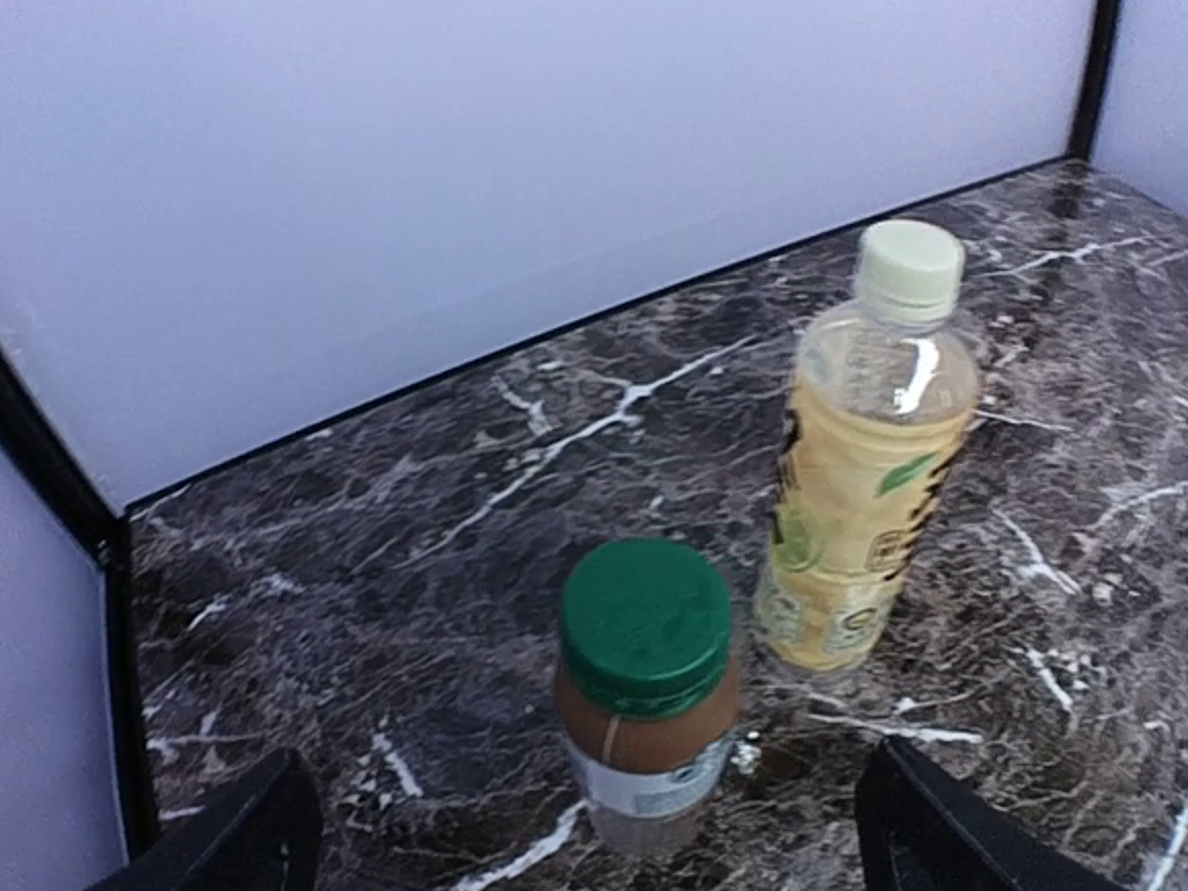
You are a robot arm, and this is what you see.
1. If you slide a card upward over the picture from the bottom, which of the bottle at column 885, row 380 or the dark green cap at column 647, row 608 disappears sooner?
the dark green cap
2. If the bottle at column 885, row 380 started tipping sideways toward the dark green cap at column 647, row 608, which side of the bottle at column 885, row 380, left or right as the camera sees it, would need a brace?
left
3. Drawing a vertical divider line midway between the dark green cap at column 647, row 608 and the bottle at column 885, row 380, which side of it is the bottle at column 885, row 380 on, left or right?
right
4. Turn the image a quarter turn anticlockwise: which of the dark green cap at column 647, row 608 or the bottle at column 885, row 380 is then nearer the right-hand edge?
the dark green cap
